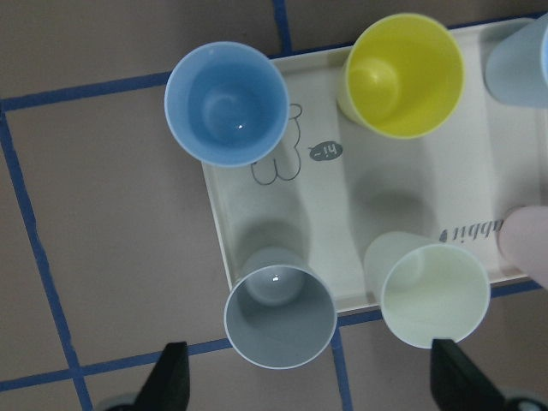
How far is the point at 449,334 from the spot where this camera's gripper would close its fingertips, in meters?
0.159

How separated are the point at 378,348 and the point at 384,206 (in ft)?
0.442

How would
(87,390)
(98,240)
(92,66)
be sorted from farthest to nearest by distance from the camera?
(87,390), (98,240), (92,66)

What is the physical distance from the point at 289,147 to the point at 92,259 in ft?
0.635

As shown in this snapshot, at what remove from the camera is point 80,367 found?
0.356 metres

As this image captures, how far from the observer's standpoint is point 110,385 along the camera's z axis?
0.361 meters

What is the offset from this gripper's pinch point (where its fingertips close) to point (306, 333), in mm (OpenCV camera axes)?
(10, 36, 135)

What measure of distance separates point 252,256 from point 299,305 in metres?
0.056

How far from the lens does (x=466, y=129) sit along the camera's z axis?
1.092 feet

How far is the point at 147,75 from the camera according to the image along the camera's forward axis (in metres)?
0.314

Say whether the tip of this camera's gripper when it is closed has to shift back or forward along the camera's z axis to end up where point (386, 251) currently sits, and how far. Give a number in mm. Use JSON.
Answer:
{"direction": "forward", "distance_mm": 136}

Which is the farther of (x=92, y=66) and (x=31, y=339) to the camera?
(x=31, y=339)

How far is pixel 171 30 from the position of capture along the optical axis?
311 mm

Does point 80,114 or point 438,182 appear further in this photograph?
point 438,182

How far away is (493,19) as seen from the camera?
1.039 ft

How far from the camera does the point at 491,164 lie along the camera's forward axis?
34.0 cm

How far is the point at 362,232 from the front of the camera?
1.136 feet

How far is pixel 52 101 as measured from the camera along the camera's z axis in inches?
12.39

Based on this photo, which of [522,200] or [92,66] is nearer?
[92,66]

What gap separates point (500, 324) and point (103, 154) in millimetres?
386

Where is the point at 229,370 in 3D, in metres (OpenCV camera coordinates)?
(-0.043, 0.150, 0.364)

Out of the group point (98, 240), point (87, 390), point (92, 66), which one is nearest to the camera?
point (92, 66)

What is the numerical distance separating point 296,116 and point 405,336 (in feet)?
0.607

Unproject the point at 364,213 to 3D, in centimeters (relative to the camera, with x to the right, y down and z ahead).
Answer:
(7.6, 0.6, 34.3)

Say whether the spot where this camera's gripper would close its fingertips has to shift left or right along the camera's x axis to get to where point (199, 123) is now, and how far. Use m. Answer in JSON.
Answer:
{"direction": "left", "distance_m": 0.070}

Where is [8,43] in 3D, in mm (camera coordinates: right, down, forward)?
(-207, -127, 306)

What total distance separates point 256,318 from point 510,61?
269mm
